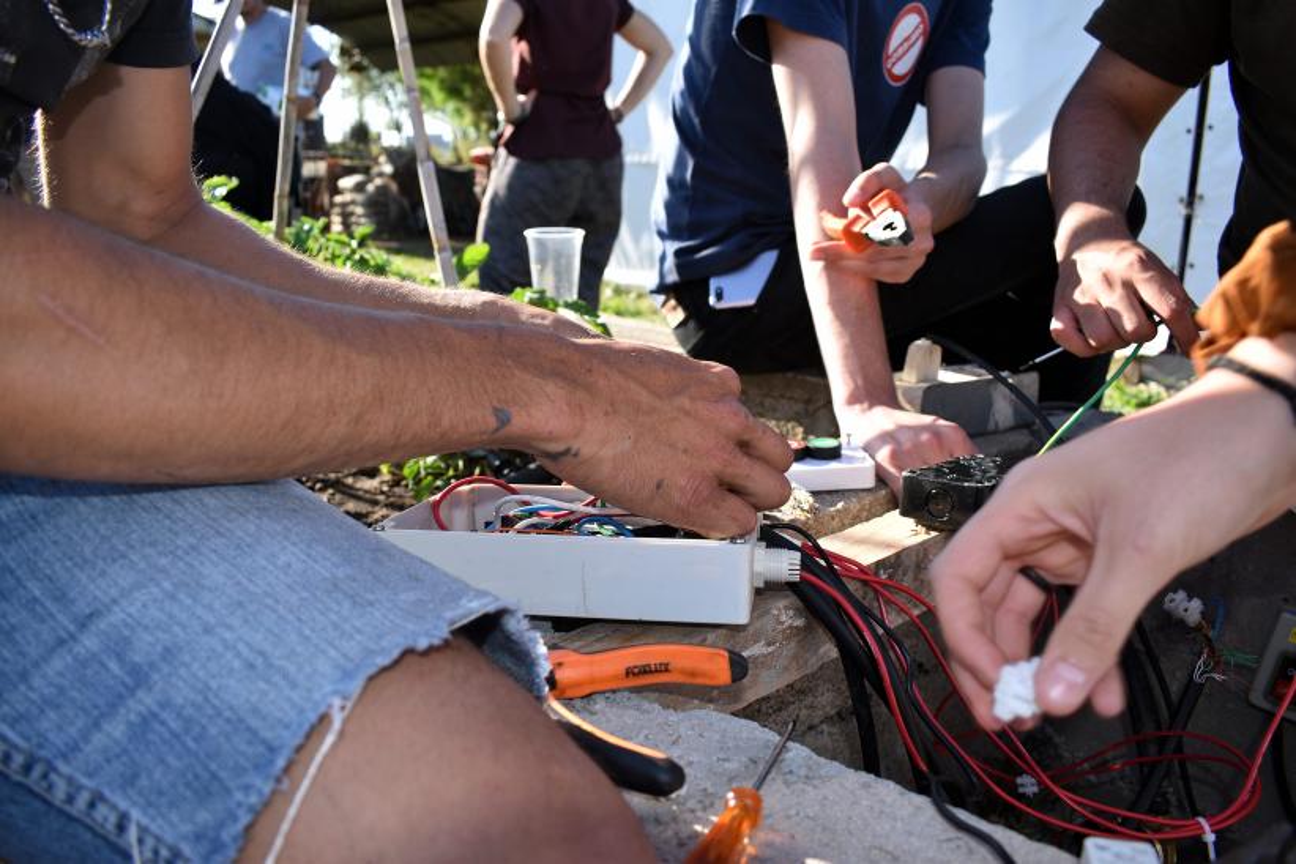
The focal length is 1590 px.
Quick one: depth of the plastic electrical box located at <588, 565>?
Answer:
I'd say 87 cm.
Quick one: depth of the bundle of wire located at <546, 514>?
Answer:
I'd say 92 cm.
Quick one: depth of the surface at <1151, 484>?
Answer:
I'd say 59 cm.
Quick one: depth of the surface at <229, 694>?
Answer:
I'd say 61 cm.
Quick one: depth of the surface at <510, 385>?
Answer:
I'd say 74 cm.
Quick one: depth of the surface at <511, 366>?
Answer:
I'd say 74 cm.
